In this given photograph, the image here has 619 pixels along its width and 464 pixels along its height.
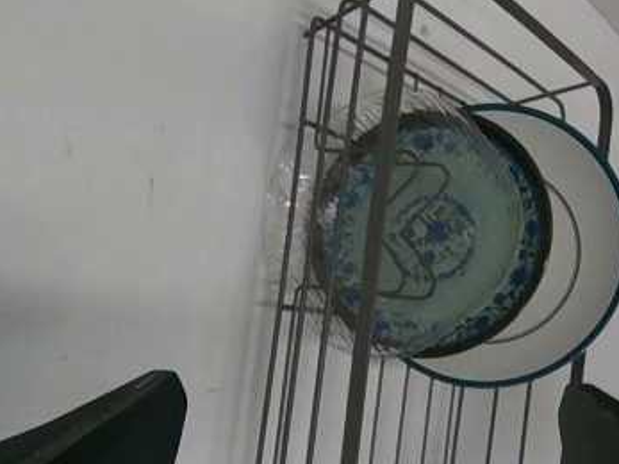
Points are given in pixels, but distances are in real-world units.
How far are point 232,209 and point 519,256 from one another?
0.167 meters

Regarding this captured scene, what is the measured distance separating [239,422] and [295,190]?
0.143 meters

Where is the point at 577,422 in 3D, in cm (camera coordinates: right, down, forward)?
(5.2, 3.7, 12.8)

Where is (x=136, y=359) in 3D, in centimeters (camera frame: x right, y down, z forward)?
(-8.9, 6.7, 37.0)

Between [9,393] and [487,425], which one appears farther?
[487,425]

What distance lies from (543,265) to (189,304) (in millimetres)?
198

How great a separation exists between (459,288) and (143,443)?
287mm

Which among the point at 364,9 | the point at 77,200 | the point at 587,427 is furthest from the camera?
the point at 364,9

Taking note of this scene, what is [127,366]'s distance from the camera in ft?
1.203

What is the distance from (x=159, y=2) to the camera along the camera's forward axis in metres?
0.383

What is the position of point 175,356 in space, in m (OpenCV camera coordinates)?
(-0.072, 0.068, 0.386)

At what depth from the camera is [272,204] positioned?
434 millimetres

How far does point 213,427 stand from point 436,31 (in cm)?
34.0

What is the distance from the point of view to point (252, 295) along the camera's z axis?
42.4cm

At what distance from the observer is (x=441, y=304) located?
394 millimetres

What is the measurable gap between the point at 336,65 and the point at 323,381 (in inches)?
7.81

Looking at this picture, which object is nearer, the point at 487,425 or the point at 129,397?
the point at 129,397

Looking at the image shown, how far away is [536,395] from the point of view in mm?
675

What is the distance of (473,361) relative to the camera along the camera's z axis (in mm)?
419

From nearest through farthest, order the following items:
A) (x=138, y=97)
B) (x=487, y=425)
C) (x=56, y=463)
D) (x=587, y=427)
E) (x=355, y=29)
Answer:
(x=56, y=463) → (x=587, y=427) → (x=138, y=97) → (x=355, y=29) → (x=487, y=425)

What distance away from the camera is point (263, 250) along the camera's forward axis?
430 mm

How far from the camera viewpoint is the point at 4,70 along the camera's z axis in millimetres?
329

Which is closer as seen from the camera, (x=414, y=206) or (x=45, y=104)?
(x=45, y=104)
